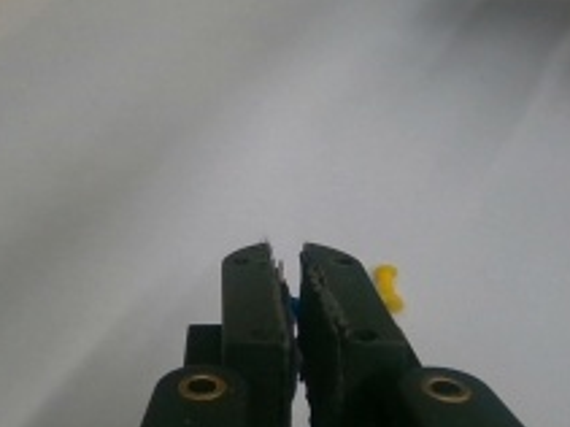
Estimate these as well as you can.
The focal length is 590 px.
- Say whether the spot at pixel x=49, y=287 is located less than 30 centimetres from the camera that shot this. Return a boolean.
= true
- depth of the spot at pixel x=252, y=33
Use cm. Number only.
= 23.8
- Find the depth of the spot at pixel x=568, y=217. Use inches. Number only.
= 8.6
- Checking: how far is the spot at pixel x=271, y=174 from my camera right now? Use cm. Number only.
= 19.7
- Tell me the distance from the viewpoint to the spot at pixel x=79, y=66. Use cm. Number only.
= 20.6
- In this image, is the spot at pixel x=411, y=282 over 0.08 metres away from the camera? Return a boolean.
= true
